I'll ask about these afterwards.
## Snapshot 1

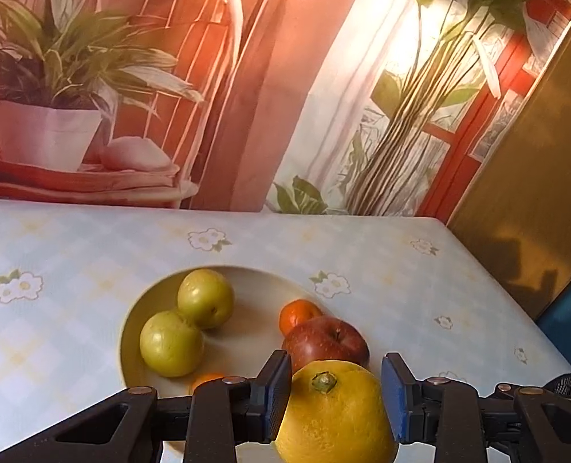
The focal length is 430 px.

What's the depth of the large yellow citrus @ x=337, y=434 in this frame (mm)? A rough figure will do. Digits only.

142

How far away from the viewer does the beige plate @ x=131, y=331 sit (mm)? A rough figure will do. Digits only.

288

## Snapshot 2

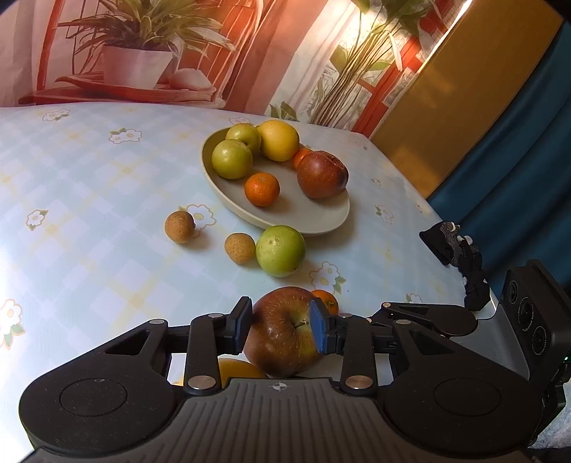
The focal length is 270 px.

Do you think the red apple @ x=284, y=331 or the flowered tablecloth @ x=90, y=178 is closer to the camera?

red apple

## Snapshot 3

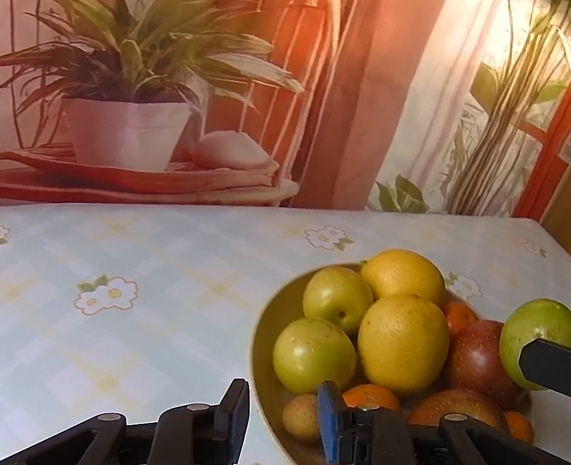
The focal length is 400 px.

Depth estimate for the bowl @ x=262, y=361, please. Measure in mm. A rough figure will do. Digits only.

212

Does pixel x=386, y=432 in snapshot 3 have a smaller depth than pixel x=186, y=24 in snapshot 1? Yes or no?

Yes.

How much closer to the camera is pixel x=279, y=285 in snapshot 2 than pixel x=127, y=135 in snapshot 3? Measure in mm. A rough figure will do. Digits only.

160

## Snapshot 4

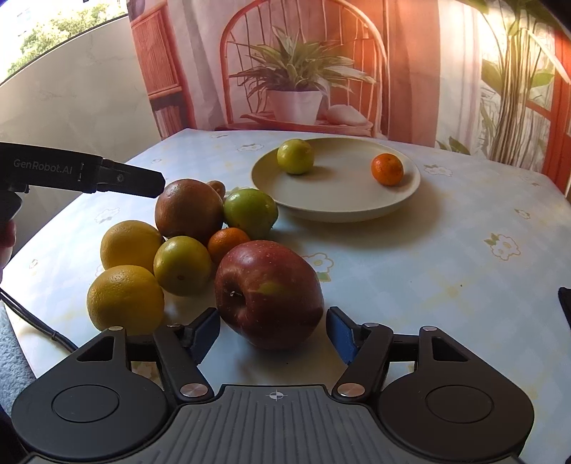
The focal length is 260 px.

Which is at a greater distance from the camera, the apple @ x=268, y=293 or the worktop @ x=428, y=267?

worktop

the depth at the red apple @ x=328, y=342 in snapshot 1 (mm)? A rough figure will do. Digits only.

289

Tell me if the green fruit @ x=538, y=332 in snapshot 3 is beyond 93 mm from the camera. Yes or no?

Yes.

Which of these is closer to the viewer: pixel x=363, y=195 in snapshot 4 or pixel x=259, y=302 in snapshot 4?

pixel x=259, y=302 in snapshot 4

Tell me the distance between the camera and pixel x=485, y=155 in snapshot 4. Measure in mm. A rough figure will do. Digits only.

421

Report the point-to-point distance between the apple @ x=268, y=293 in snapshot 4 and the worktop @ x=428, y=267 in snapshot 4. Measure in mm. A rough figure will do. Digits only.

149

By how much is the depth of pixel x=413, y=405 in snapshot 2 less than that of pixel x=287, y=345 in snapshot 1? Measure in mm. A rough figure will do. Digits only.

253

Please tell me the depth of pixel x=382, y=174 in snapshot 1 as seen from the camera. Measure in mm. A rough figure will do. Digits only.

666

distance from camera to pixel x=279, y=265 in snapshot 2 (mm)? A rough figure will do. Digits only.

220

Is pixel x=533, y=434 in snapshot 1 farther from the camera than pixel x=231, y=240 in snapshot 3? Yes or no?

No.

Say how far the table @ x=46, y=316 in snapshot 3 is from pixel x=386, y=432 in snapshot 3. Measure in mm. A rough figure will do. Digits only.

232

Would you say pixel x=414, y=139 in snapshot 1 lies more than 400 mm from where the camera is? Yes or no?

Yes.

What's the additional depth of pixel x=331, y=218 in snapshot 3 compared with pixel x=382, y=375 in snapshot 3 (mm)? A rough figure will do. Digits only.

191

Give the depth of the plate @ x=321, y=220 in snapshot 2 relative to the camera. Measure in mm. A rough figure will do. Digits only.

316

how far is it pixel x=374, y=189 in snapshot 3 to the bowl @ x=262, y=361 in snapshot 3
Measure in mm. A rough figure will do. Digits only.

388

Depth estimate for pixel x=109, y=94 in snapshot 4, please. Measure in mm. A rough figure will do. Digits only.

770

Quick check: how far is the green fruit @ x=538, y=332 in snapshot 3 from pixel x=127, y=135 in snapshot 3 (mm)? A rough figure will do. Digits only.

406

